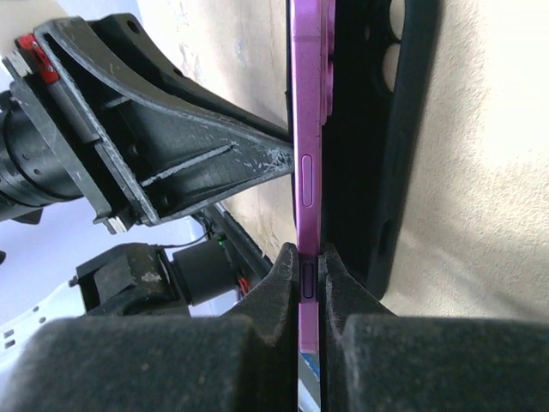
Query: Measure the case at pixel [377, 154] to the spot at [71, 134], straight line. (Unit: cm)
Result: 14.0 cm
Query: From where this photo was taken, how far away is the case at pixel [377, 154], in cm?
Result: 14.1 cm
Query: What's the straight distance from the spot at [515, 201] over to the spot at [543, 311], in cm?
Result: 3.5 cm
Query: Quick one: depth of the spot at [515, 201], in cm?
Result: 10.0 cm
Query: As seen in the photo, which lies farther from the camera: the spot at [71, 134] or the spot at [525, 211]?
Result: The spot at [71, 134]
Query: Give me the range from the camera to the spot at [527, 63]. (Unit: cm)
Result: 8.6 cm
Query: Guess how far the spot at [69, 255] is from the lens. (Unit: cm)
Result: 64.7 cm
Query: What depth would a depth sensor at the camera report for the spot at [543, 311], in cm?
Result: 10.3 cm
